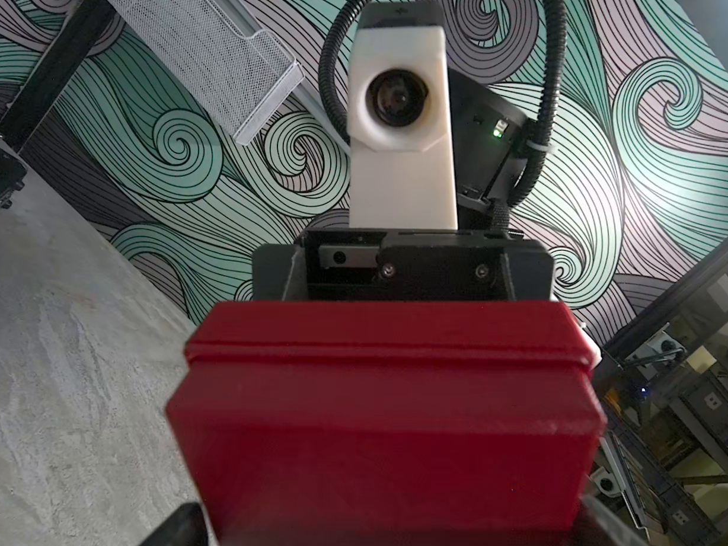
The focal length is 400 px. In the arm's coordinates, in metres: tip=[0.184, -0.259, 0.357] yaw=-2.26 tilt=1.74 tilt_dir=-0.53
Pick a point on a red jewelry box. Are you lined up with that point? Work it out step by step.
Red jewelry box: at (383, 447)
Spot straight below the gripper: (386, 512)
Offset right in the image ≈ -0.016 m
Offset up in the image ≈ -0.008 m (measured in the arm's xy plane; from this camera angle, the point appears above the landing spot)
Image right, in the arm's axes = (cos(yaw), sin(yaw)) = (cos(-2.26), sin(-2.26)) = (-0.636, -0.772)
Image up, in the arm's axes = (-sin(yaw), cos(yaw)) = (0.772, -0.636)
Move = offset right × image right + offset up × image up = -0.016 × (-0.636, -0.772) + (-0.008) × (0.772, -0.636) = (0.004, 0.017) m
Goal = tip + move = (0.184, -0.259) + (0.004, 0.017) = (0.188, -0.242) m
Distance to move = √(0.004² + 0.017²) = 0.017 m
Lined up (within 0.02 m)? 0.017 < 0.02, so yes
